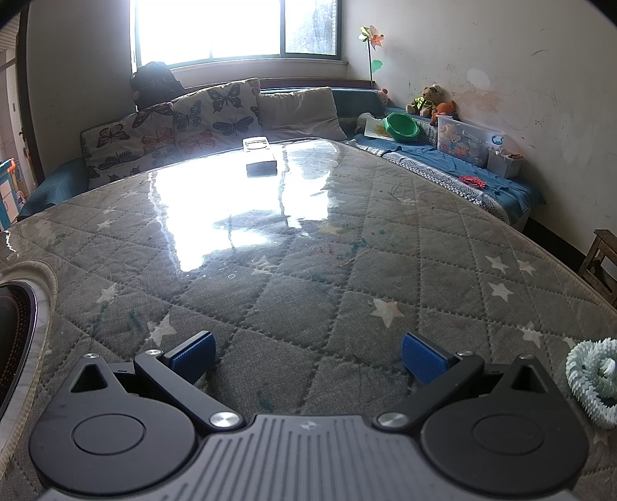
Report the depth value at point (387, 399). Measure in inches. A rough figure will do. Tell me briefly.
Answer: About 5 inches.
Is point (210, 47) farther from the camera than point (472, 261)? Reply YES or NO.
Answer: YES
For this image, determine the depth of point (112, 352). Measure in inches. A rough figure will do. Tell me briefly.
Answer: It's 6 inches away.
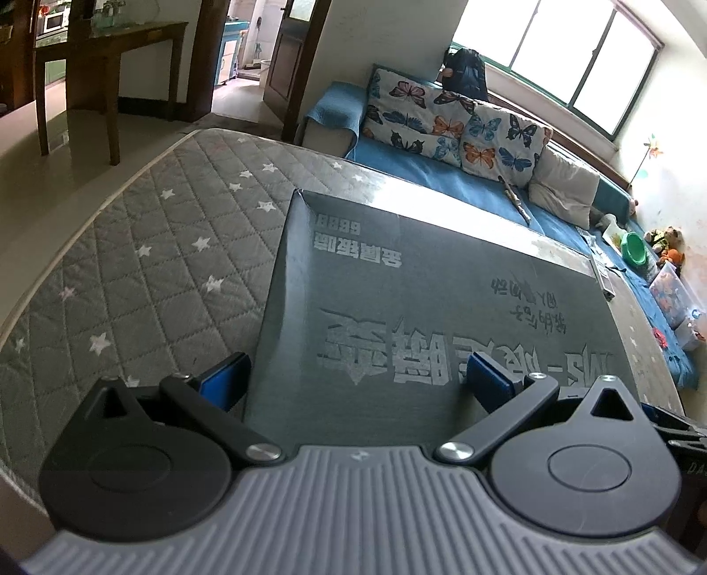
Report the depth value at point (186, 404). Measure in inches. A rough figure will do. Tell me briefly.
Answer: About 3 inches.
Is point (568, 306) farther from the camera than point (116, 60)? Reply YES or NO.
Answer: NO
For this image, determine the depth of point (494, 127). Measure in inches. A rough figure will do. Tell me briefly.
Answer: It's 68 inches away.
